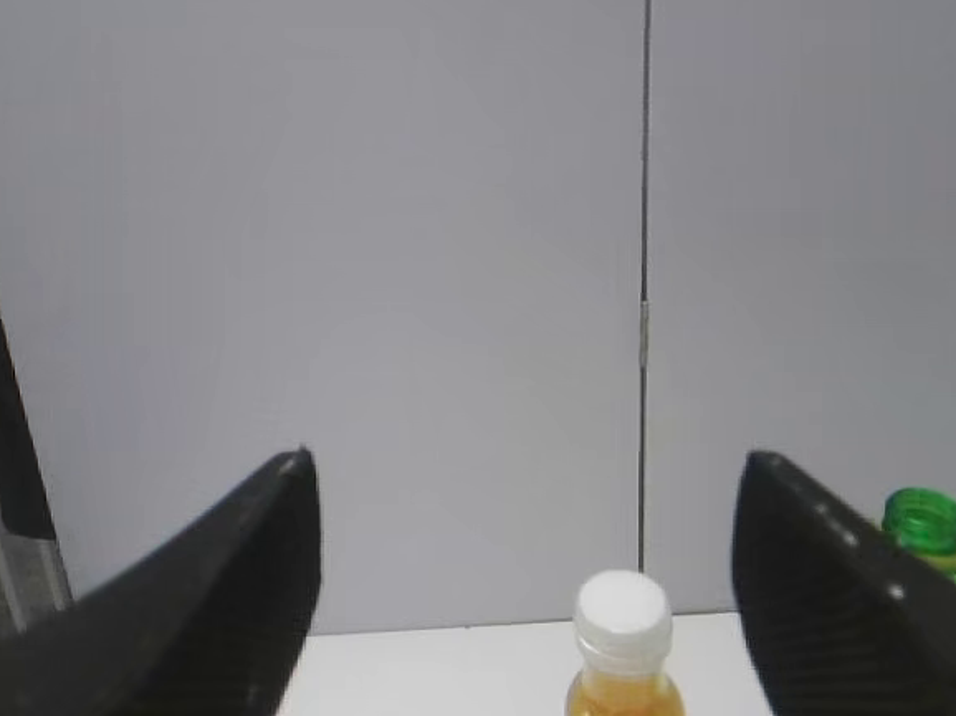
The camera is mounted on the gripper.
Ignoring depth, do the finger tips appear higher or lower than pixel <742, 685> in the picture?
higher
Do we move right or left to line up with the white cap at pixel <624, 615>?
right
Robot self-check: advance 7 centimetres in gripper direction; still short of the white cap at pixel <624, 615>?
yep
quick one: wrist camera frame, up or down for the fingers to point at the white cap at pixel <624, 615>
down
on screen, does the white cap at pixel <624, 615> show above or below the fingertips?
below
